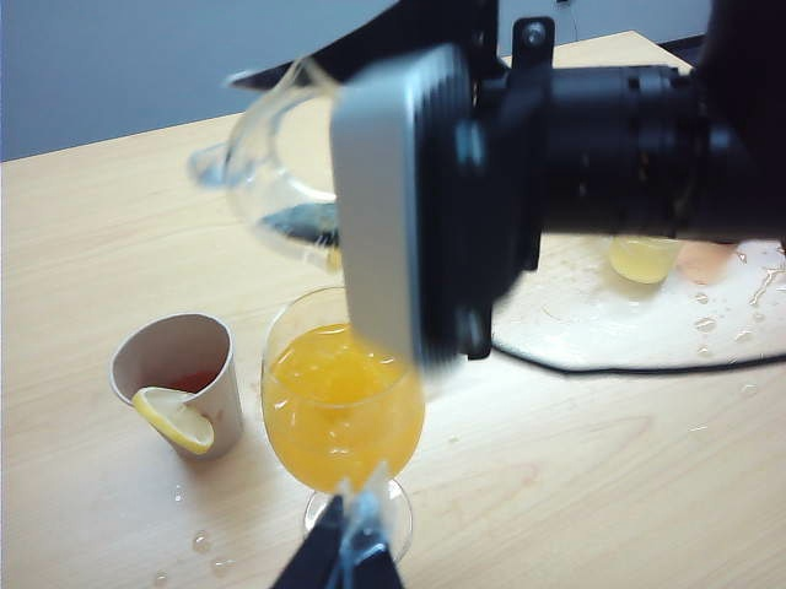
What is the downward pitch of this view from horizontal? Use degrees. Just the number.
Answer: 48
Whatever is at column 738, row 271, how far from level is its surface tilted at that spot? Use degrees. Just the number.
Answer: 0
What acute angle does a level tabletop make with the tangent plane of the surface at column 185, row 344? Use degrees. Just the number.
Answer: 84
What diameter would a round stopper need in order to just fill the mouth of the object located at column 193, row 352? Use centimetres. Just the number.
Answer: 6.8
